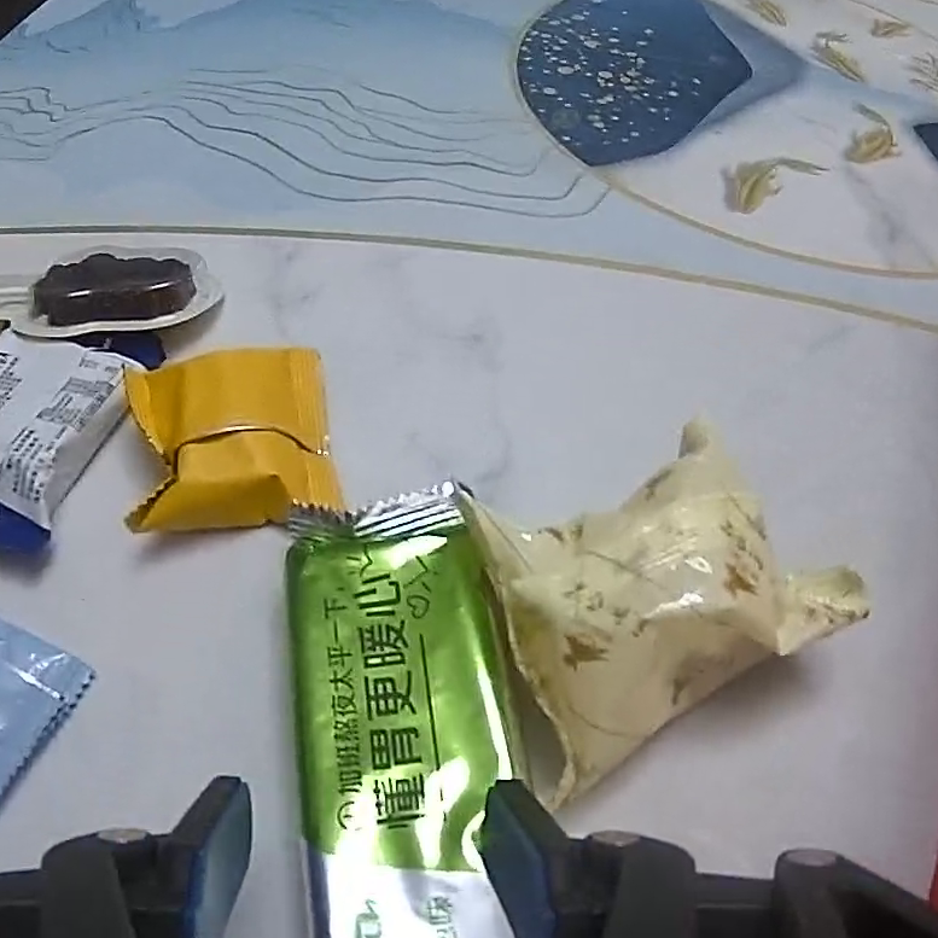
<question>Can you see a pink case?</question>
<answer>no</answer>
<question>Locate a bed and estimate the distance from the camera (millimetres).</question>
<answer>no bed in view</answer>
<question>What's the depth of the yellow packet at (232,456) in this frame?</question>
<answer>221 millimeters</answer>
